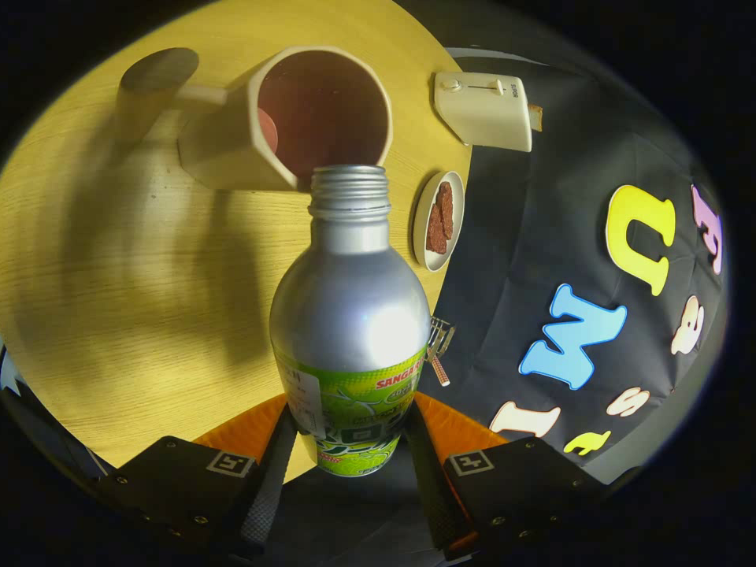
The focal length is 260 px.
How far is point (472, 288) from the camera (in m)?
0.698
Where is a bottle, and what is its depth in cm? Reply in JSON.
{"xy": [350, 305], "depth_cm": 7.8}
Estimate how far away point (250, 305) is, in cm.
24.3
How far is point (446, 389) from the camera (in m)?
0.795
